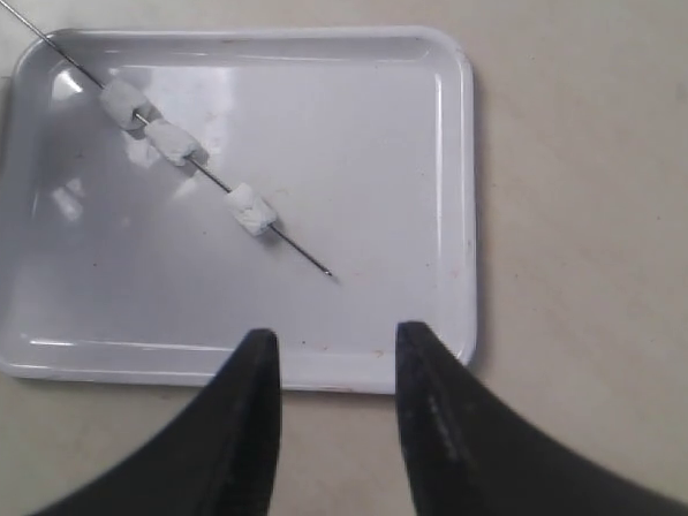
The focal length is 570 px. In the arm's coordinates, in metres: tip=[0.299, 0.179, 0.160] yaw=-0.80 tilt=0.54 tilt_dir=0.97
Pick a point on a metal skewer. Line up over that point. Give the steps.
Metal skewer: pixel (50, 43)
Going straight down, the gripper lands at: (366, 341)
Error right in the picture ≈ -0.187 m
Error up in the picture ≈ 0.168 m
Picture right, in the arm's axes = (cos(yaw), sin(yaw)) = (cos(-0.80), sin(-0.80)) = (0.697, -0.717)
Picture up, in the arm's axes = (-sin(yaw), cos(yaw)) = (0.717, 0.697)
Move = error right * picture right + error up * picture up = -0.187 * (0.697, -0.717) + 0.168 * (0.717, 0.697) = (-0.010, 0.251) m
New position = tip + move = (0.299, 0.179) + (-0.010, 0.251) = (0.289, 0.430) m
Length of the move = sqrt((-0.010)^2 + 0.251^2) = 0.251 m
Lined up to begin with (within 0.02 m)? 0.251 >= 0.02, so no
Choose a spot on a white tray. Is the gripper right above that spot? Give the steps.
White tray: pixel (121, 274)
Going straight down, the gripper lands at: (366, 341)
Error right in the picture ≈ -0.133 m
Error up in the picture ≈ 0.033 m
Picture right, in the arm's axes = (cos(yaw), sin(yaw)) = (cos(-0.80), sin(-0.80)) = (0.697, -0.717)
Picture up, in the arm's axes = (-sin(yaw), cos(yaw)) = (0.717, 0.697)
Move = error right * picture right + error up * picture up = -0.133 * (0.697, -0.717) + 0.033 * (0.717, 0.697) = (-0.069, 0.118) m
New position = tip + move = (0.299, 0.179) + (-0.069, 0.118) = (0.230, 0.297) m
Length of the move = sqrt((-0.069)^2 + 0.118^2) = 0.137 m
Lined up (within 0.02 m)? 0.137 >= 0.02, so no
